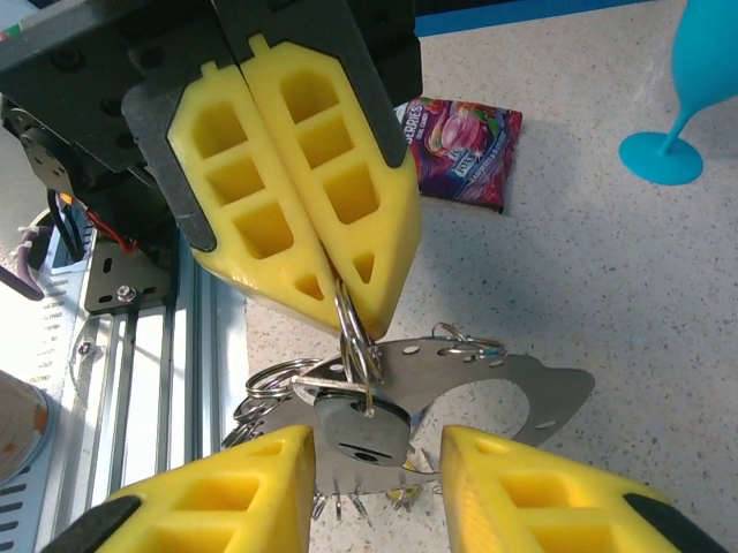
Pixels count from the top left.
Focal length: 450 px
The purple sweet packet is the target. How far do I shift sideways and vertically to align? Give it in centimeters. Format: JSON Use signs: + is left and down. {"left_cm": -8.1, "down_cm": -0.5}
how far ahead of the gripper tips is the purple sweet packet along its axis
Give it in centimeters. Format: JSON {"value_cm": 35.7}
